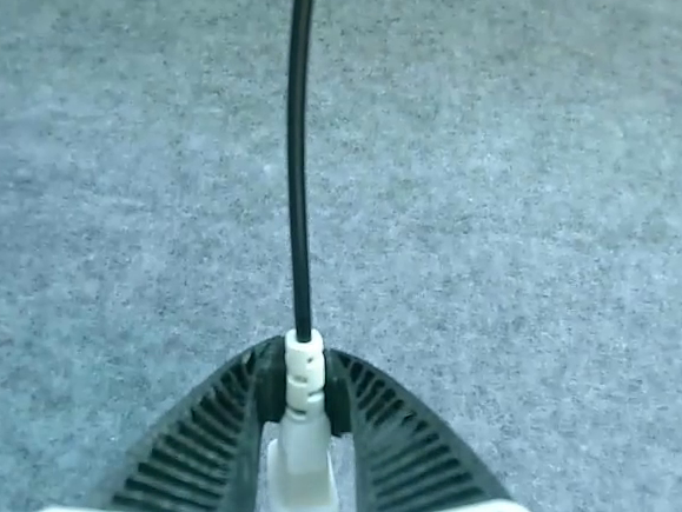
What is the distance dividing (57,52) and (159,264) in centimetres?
11.5

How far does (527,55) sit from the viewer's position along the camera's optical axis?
26.2 cm

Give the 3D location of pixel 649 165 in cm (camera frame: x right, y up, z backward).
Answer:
(13.9, 4.1, -24.0)

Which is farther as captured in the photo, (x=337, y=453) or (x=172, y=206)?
(x=172, y=206)

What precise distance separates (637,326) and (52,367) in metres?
0.210

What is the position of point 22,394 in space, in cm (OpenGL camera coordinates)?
(-10.2, -4.5, -17.1)

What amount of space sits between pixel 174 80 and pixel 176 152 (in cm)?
3.9

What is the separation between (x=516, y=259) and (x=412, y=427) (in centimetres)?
13.0

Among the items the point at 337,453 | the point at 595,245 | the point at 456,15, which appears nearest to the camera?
the point at 337,453

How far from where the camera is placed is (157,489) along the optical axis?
0.080 meters

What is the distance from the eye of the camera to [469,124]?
239 mm

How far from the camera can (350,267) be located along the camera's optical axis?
7.88 inches

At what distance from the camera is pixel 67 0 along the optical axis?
9.75 inches

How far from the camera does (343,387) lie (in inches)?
4.44

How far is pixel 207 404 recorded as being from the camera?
10.0 centimetres

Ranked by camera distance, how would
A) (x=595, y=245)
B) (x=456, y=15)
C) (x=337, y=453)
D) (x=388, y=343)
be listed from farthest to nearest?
(x=456, y=15)
(x=595, y=245)
(x=388, y=343)
(x=337, y=453)

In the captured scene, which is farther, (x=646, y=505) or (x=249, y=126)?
(x=249, y=126)

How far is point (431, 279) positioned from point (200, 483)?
0.439ft

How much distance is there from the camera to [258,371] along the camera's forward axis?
0.110 meters

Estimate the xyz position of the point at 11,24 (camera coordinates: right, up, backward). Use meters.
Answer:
(-0.147, 0.103, -0.238)

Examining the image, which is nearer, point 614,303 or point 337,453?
point 337,453

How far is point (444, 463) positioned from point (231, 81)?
19.6 cm

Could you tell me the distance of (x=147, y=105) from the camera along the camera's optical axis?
22.5 cm
